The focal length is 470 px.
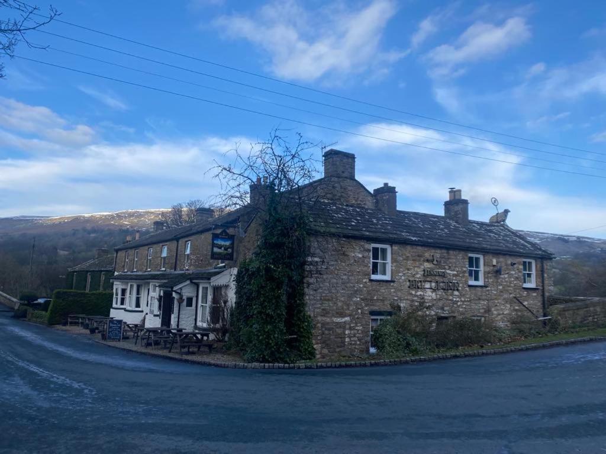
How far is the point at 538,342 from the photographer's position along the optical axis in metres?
19.0

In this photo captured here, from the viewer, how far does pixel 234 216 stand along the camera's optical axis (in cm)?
2670

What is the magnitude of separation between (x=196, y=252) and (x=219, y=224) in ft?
12.5

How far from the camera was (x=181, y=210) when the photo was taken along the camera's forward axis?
2613 inches

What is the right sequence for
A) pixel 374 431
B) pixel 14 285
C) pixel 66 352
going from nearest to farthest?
pixel 374 431 < pixel 66 352 < pixel 14 285

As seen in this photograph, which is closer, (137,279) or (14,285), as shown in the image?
(137,279)

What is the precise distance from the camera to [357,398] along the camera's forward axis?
9.48 metres

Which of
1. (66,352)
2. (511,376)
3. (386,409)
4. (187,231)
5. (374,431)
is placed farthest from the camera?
(187,231)

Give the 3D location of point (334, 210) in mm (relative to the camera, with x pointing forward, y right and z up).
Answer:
(20859, 1384, 725)

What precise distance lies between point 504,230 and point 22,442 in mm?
26266

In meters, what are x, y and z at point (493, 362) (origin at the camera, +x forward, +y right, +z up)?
(14.88, 6.06, -4.31)

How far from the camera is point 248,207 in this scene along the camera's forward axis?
1911 centimetres

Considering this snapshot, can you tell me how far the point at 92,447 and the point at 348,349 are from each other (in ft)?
42.6

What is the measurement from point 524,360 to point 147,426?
12369 mm

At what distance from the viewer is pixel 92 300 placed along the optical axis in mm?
37000

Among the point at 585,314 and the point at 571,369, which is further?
the point at 585,314

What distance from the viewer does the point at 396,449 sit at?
625 centimetres

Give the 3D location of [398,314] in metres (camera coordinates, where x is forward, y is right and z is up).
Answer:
(19.27, 3.93, -3.59)

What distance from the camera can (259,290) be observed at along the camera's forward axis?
1683cm

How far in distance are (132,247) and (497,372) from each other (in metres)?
31.1

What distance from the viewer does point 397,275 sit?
1995 centimetres

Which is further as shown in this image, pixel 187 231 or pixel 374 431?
pixel 187 231

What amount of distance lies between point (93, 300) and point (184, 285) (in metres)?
17.4
